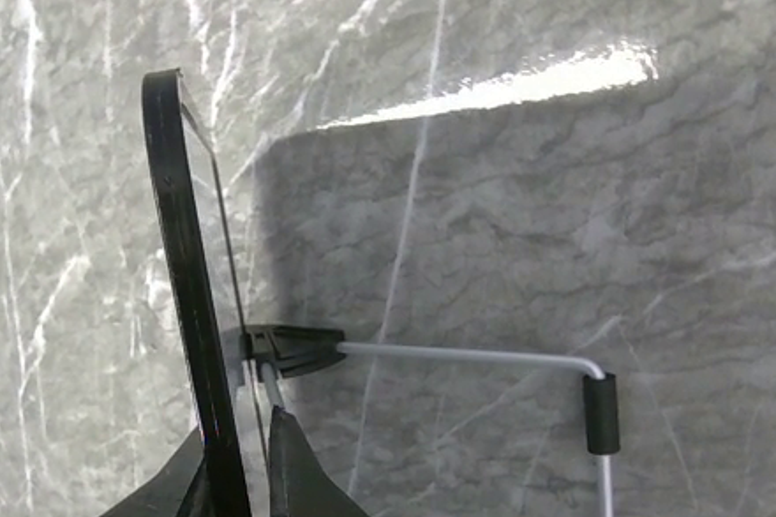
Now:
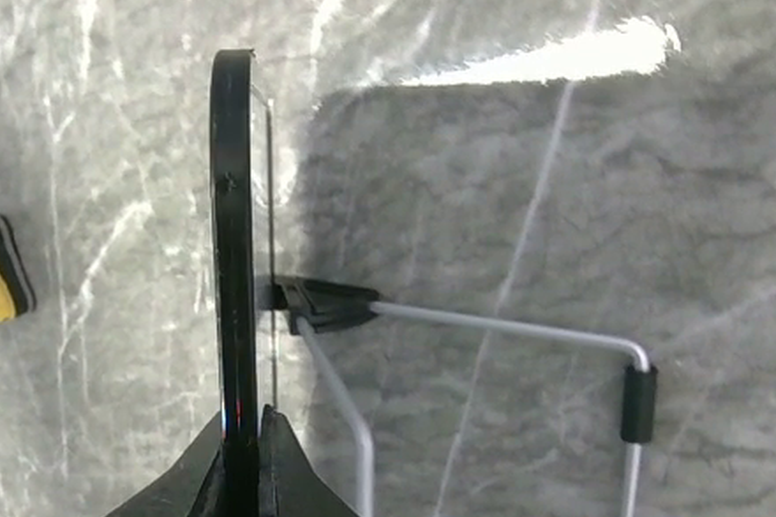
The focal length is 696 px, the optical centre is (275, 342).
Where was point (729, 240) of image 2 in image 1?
[552, 296]
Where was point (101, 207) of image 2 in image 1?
[48, 260]
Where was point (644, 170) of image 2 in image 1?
[481, 233]
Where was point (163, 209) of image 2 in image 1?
[99, 262]
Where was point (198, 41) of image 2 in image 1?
[119, 113]
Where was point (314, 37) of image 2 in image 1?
[212, 112]
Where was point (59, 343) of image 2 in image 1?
[18, 384]
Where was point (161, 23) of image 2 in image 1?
[88, 97]
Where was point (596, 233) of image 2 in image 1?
[449, 289]
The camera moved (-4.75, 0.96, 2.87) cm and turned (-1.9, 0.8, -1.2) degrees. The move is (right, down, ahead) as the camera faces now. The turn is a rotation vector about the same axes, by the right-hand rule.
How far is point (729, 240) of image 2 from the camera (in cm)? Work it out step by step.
Same point in image 1: (552, 296)
Lens distortion: small
Corrected for the turn = (552, 296) rotated by (1.9, -0.8, 1.2) degrees = (543, 279)
Disparity in x = 543 - 729 = -186 px
Pixels from centre = 543 - 275 = 268 px
Depth = (focal length * move right - pixels from centre * move ahead) / disparity = (696 * (-4.75) - 268 * 2.87) / (-186) = (-3306 - 769.16) / (-186) = -4075.16 / (-186) = 21.9 cm
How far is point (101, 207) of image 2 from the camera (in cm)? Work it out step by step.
Same point in image 1: (48, 260)
Lens distortion: small
Corrected for the turn = (48, 260) rotated by (1.9, -0.8, 1.2) degrees = (38, 231)
Disparity in x = 38 - 101 = -63 px
Pixels from centre = 38 - 275 = -237 px
Depth = (focal length * move right - pixels from centre * move ahead) / disparity = (696 * (-4.75) - (-237) * 2.87) / (-63) = (-3306 - (-680.19)) / (-63) = -2625.81 / (-63) = 41.7 cm
